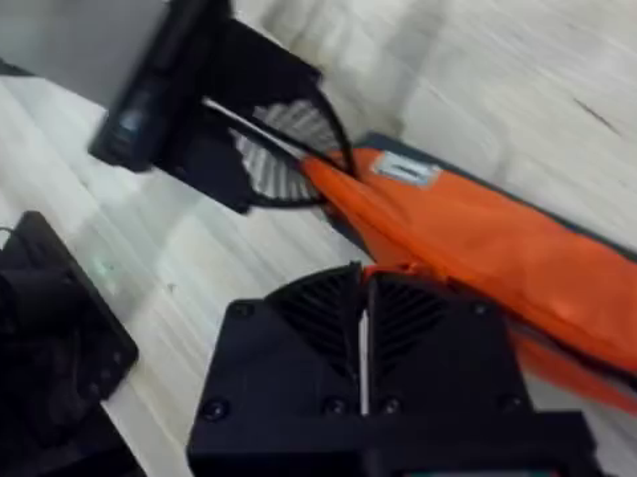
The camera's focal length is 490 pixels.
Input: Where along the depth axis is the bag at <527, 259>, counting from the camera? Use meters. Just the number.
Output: 0.226
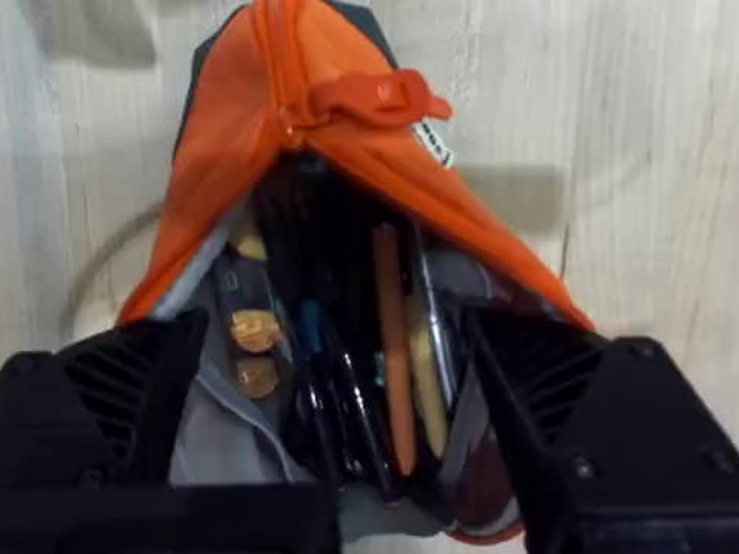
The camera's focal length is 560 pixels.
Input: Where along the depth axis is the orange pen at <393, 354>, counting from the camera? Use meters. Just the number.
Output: 0.231
